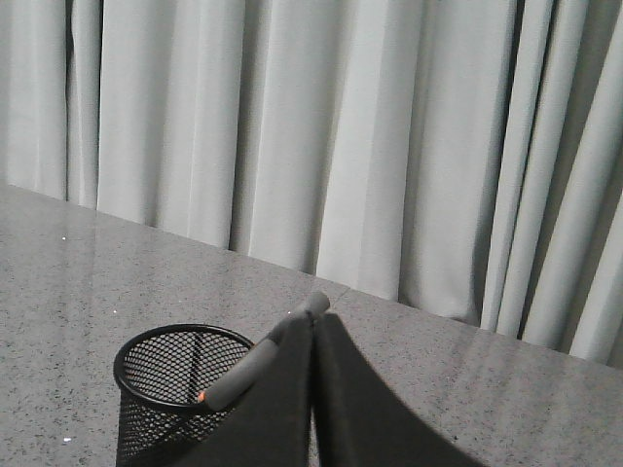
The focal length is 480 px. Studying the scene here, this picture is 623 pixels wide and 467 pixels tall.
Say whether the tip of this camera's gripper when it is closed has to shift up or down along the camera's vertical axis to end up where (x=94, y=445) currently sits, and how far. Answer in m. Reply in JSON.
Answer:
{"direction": "down", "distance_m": 0.128}

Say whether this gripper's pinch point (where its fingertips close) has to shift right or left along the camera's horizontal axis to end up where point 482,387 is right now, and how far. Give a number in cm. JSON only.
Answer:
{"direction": "right", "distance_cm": 17.7}

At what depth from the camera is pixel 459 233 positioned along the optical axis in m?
0.69

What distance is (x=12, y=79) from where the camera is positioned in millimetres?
921

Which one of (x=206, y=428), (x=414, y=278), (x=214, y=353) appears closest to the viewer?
(x=206, y=428)

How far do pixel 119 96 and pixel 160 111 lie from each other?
67 mm

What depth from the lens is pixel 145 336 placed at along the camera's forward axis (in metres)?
0.32

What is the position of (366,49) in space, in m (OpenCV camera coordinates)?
(0.070, -0.239, 0.656)

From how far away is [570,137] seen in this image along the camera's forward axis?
0.61 meters

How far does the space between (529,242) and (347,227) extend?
0.815 feet

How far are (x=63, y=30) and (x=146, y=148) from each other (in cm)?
25.5

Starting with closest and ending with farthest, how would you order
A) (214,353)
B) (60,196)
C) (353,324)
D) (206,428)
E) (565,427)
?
(206,428), (214,353), (565,427), (353,324), (60,196)

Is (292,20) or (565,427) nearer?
(565,427)

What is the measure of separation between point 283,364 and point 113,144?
83.1 cm

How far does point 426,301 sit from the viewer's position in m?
0.74

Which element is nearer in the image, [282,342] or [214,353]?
[282,342]

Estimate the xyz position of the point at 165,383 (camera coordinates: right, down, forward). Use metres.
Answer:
(-0.104, 0.111, 0.333)

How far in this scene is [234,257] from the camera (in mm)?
763

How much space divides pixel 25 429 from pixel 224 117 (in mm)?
510

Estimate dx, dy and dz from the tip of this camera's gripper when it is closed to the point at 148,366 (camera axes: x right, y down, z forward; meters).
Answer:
(-0.112, 0.064, 0.203)

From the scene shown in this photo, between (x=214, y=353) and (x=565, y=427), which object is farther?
(x=565, y=427)

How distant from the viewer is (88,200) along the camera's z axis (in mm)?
882

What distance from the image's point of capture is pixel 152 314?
0.55 m

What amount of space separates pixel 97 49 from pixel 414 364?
28.17 inches

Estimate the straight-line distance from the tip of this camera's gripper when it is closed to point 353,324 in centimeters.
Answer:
49.9

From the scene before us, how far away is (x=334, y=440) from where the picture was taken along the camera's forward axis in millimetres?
69

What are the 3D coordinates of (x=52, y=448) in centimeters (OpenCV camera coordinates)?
(-18.5, 15.7, 33.6)
